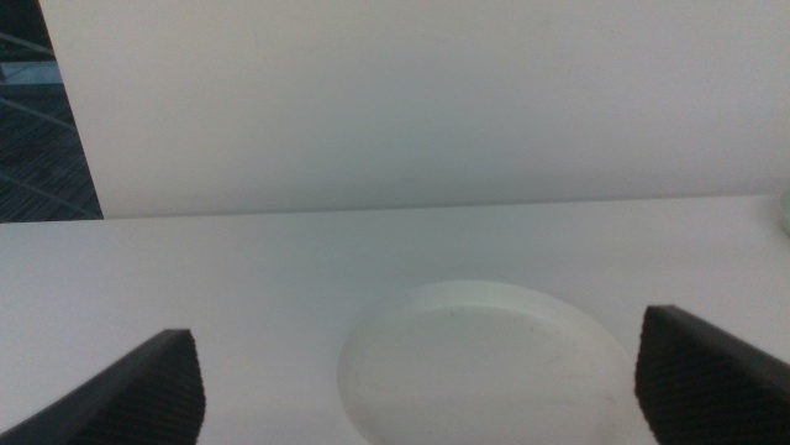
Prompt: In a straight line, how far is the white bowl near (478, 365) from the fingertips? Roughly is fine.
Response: 27 centimeters

